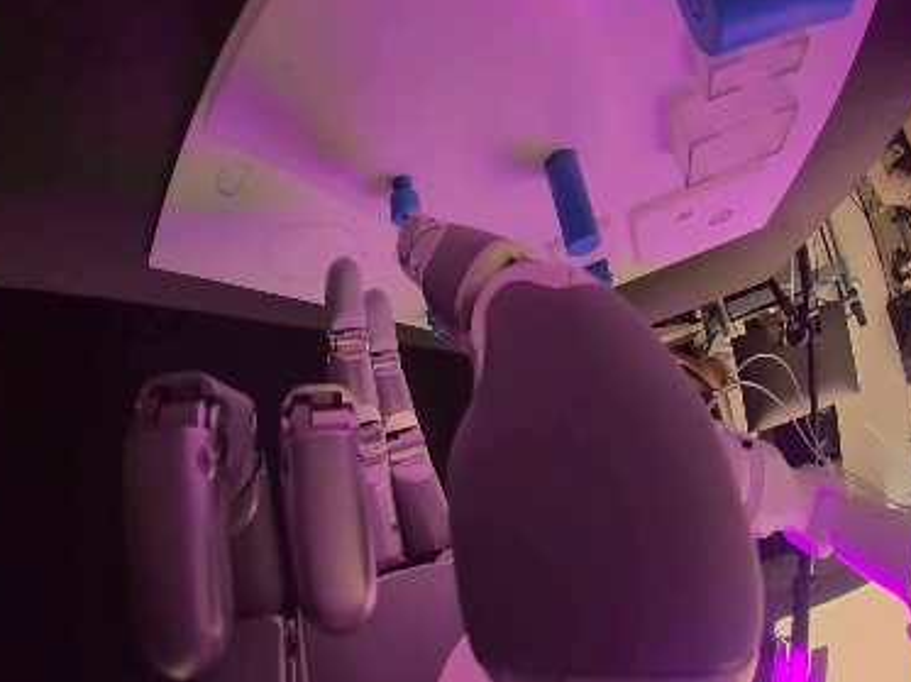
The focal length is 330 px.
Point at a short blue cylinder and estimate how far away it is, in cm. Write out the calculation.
Position in the image: (577, 223)
Edges: (559, 150), (584, 252)
Span in pixels = √((584 − 559)² + (252 − 150)²) = 105 px
Actual span ≈ 4.2 cm
Distance from the camera = focal length × actual span / span in pixels = 330 × 4.2 / 105 = 13.2 cm
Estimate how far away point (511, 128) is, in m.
0.131
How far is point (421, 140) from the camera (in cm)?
12.7
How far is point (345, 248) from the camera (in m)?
0.185
